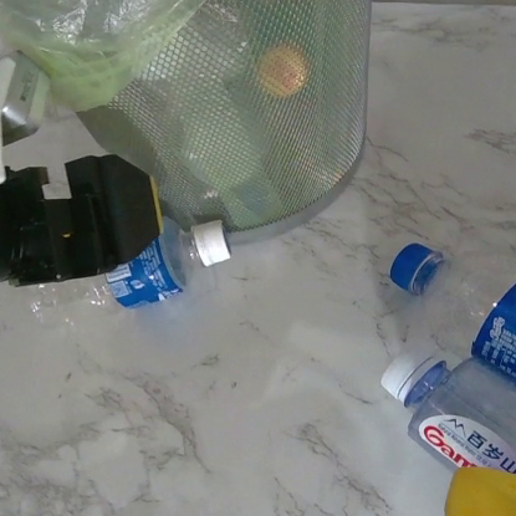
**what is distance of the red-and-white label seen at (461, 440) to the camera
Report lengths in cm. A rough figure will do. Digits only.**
23

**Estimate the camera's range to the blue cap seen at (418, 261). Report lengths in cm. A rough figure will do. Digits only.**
30

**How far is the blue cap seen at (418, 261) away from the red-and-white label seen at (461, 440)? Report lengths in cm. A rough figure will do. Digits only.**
12

